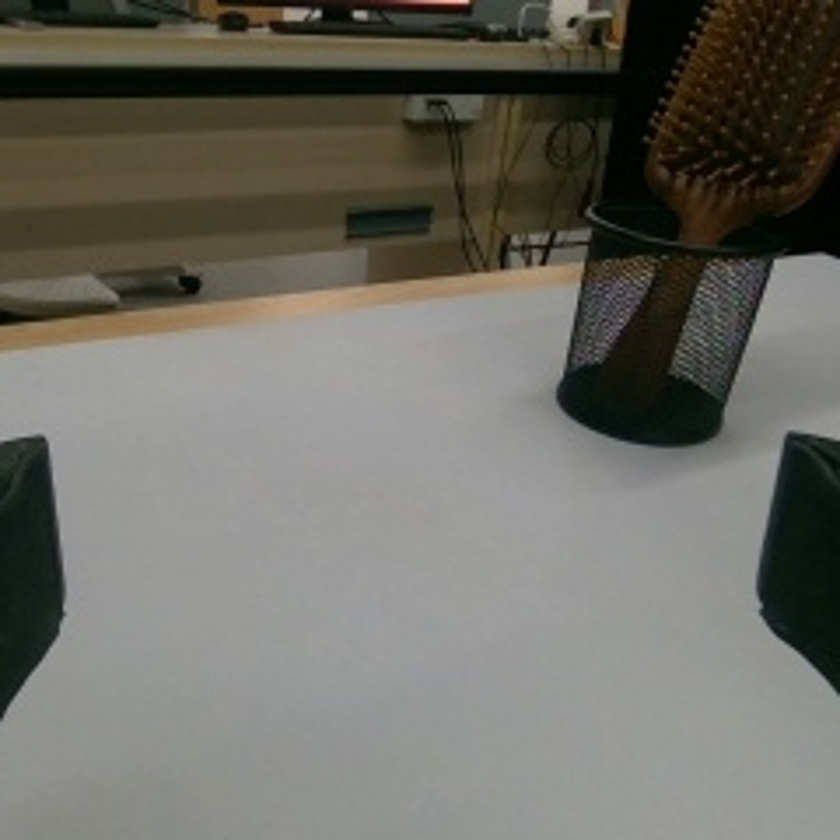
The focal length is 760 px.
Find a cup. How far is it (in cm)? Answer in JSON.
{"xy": [673, 292], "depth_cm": 33.3}
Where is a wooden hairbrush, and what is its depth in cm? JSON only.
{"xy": [782, 61], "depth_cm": 34.6}
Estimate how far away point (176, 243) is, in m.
1.52
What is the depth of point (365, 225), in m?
1.65
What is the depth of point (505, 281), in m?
0.64
